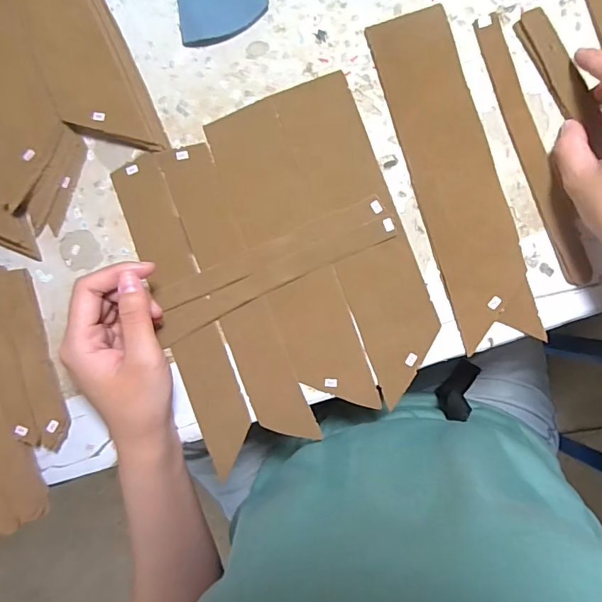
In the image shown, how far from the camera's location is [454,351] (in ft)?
1.020

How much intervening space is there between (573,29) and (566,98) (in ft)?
0.173

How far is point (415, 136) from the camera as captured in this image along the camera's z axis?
0.313 m

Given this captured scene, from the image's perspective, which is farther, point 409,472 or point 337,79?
point 337,79

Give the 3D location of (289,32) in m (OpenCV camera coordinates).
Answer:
(-0.008, -0.197, 0.328)

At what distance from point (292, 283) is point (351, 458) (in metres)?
0.130

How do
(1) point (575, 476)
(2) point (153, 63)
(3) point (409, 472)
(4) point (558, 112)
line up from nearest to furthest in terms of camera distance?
1. (3) point (409, 472)
2. (4) point (558, 112)
3. (2) point (153, 63)
4. (1) point (575, 476)

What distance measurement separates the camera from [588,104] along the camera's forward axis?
292 mm

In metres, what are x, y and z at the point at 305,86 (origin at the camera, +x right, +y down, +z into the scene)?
(0.003, -0.156, 0.326)

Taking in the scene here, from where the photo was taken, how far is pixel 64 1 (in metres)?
0.323

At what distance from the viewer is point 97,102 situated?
0.321 m

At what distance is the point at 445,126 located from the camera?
31.0 cm

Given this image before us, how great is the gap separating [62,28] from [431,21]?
0.863 feet

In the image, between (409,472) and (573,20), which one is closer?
(409,472)

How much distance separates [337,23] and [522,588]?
35.2 cm

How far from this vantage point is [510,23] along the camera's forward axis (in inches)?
12.17

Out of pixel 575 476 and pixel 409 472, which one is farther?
pixel 575 476

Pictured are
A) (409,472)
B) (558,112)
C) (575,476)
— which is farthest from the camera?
(575,476)

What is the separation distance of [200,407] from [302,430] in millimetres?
77

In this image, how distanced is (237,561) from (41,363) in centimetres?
20.4

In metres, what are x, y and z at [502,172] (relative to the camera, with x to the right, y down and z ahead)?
(0.141, -0.090, 0.312)

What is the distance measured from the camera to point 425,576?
0.623 feet

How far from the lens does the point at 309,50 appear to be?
1.070ft
